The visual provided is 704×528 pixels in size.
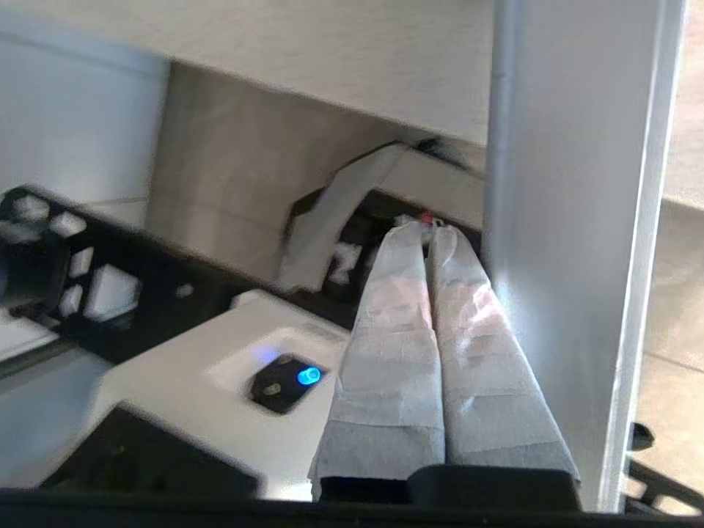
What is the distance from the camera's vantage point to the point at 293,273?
0.961 m

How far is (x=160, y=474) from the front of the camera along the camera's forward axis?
0.232m

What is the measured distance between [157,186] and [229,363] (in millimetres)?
999

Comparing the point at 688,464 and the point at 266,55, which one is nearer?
the point at 266,55

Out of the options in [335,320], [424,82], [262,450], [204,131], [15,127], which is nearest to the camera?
[262,450]

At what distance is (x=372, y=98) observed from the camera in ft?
1.202

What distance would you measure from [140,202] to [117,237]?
2.360 feet

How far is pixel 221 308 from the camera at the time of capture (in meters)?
0.463

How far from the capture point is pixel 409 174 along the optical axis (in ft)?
2.824

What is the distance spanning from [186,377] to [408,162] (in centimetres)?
65.6

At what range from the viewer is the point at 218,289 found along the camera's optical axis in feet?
1.515

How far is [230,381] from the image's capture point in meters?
0.302

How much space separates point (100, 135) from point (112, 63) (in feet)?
0.453

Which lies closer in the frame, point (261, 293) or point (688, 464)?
point (261, 293)

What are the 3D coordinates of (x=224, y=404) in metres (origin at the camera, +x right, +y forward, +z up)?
(-0.074, 0.275, -0.081)

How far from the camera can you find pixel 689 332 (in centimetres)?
95.4

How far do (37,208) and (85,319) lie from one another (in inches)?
4.62

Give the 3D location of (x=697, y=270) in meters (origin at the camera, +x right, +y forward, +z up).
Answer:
(0.705, 0.916, -0.014)

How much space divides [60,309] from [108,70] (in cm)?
62.3

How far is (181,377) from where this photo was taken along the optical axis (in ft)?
0.936

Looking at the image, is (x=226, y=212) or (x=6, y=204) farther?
(x=226, y=212)

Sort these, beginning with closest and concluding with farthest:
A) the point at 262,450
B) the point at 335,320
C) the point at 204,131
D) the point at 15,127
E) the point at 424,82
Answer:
the point at 262,450 → the point at 424,82 → the point at 335,320 → the point at 15,127 → the point at 204,131

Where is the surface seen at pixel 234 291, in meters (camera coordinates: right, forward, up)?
(-0.113, 0.461, -0.026)
